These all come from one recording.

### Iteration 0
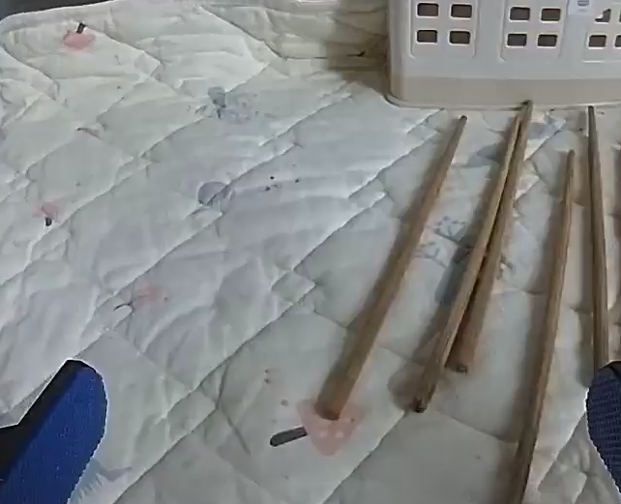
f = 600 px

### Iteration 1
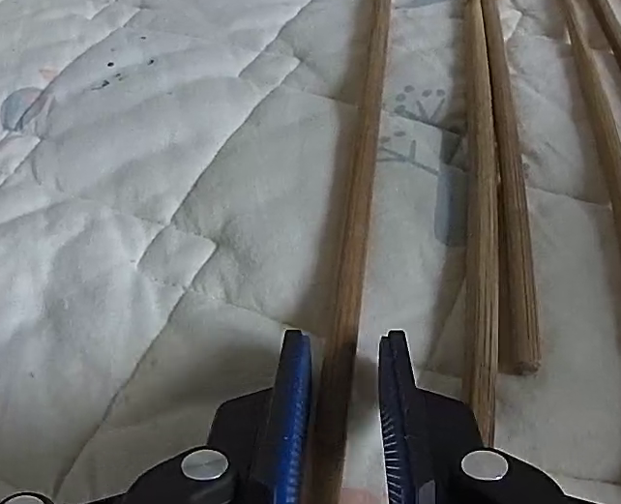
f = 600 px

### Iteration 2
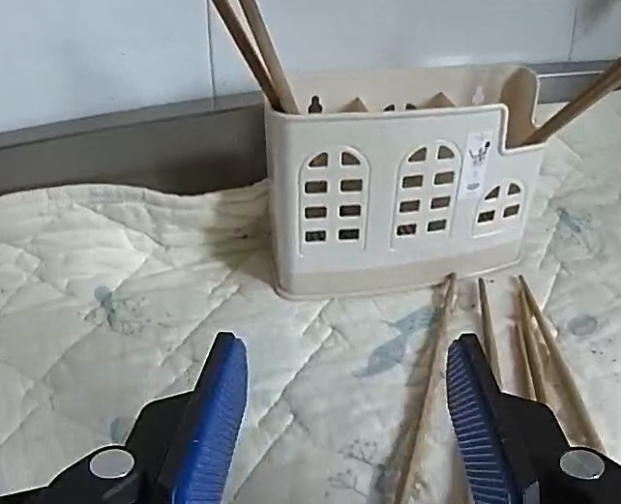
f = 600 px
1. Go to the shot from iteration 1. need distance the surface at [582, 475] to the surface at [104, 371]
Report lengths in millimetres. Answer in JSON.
{"result_mm": 111}
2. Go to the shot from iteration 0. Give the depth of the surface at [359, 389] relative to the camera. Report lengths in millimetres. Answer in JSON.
{"result_mm": 241}

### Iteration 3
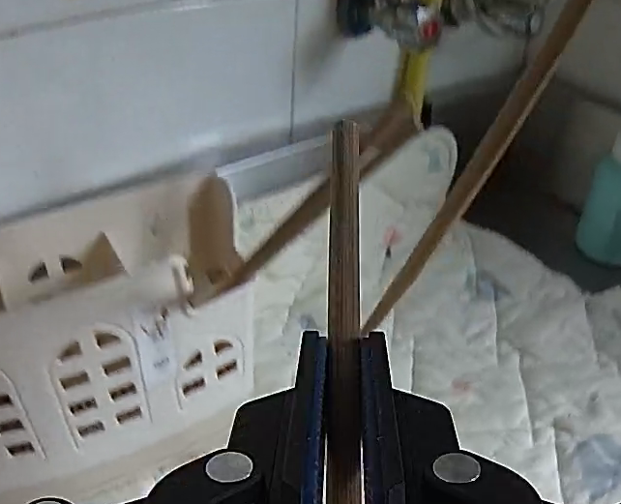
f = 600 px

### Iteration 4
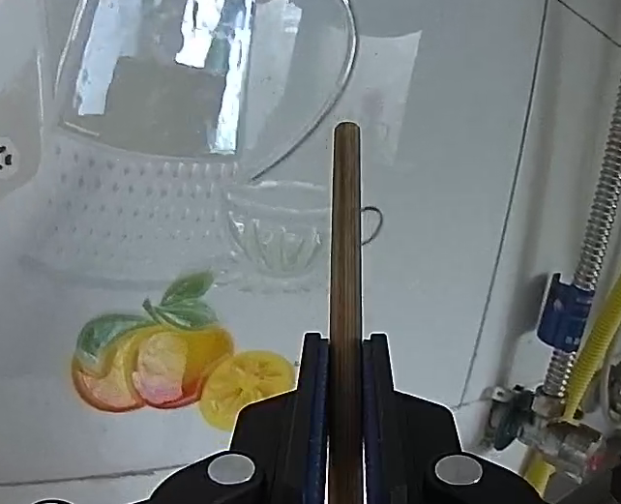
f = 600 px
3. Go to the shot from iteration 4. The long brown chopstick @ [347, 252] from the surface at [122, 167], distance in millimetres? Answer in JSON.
{"result_mm": 92}

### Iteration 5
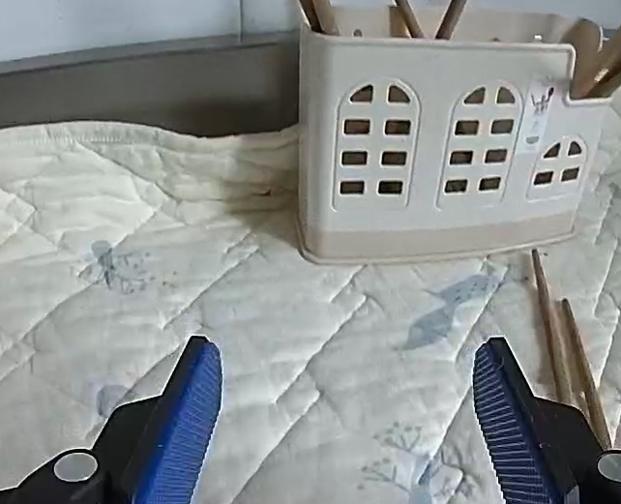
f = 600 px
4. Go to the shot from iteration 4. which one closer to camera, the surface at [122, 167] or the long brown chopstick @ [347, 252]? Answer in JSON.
{"result": "long brown chopstick @ [347, 252]"}
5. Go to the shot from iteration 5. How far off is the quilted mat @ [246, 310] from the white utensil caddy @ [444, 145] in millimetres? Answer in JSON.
{"result_mm": 142}
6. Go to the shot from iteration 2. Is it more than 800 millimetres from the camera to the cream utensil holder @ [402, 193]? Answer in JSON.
{"result": false}
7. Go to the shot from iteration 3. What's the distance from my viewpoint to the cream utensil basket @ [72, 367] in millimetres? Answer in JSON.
{"result_mm": 253}
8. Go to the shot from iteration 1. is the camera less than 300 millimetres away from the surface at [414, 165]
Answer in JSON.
{"result": true}
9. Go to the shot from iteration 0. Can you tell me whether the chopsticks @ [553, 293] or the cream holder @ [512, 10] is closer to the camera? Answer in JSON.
{"result": "chopsticks"}
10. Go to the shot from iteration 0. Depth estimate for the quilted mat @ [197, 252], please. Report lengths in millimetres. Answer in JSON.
{"result_mm": 309}
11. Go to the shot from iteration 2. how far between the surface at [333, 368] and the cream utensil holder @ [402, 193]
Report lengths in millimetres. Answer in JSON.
{"result_mm": 119}
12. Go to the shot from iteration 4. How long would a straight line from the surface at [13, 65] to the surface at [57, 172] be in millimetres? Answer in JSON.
{"result_mm": 36}
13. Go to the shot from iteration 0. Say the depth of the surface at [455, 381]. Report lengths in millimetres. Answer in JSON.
{"result_mm": 240}
